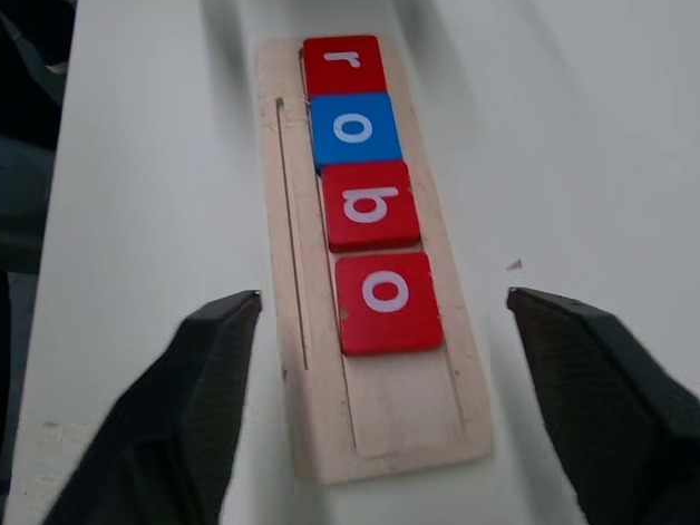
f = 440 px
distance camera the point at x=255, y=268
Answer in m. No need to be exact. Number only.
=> 0.14
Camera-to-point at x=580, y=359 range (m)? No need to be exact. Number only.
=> 0.08
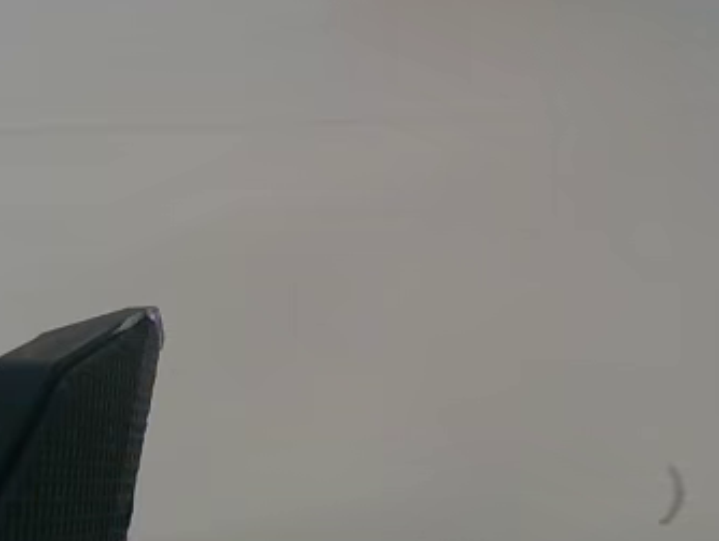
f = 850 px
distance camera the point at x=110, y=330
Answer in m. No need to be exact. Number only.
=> 0.09
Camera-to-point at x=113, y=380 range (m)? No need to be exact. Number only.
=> 0.09
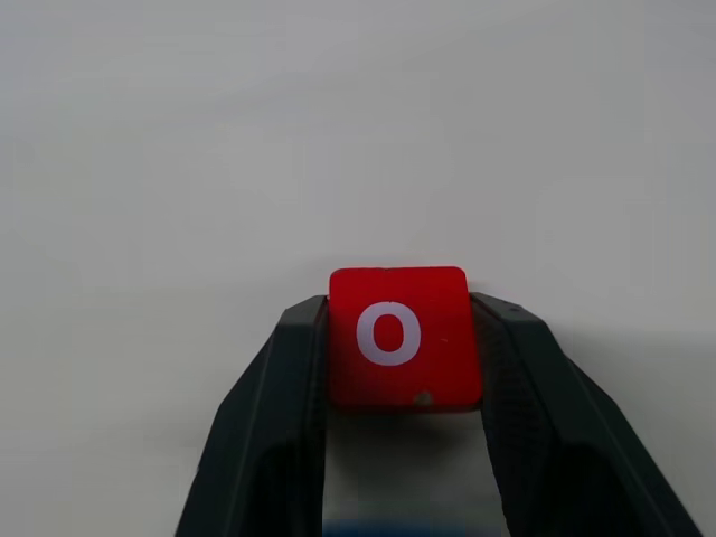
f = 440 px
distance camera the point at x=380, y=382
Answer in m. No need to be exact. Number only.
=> 0.08
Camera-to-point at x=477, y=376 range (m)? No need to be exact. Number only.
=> 0.08
